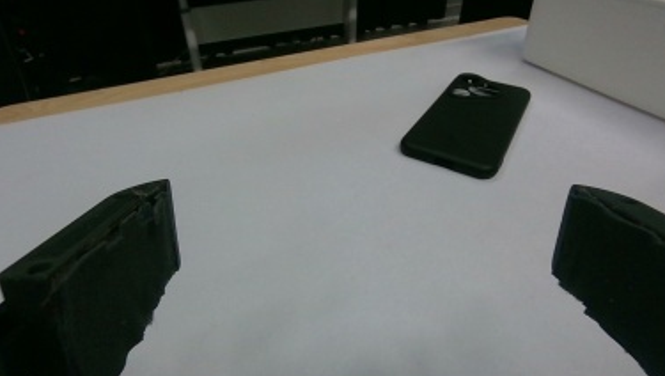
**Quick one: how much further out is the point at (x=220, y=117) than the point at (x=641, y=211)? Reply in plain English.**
Just about 0.285m.

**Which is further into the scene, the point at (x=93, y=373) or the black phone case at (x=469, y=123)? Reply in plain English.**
Farther: the black phone case at (x=469, y=123)

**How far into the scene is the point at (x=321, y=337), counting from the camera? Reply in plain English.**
0.188m from the camera.

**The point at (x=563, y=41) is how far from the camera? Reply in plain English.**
About 0.409m.

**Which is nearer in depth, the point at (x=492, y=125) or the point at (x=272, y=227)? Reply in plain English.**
That would be the point at (x=272, y=227).

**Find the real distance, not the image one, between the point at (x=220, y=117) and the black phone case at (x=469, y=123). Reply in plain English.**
They're about 0.223m apart.

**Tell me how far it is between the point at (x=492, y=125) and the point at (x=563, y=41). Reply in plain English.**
I'd say 0.170m.

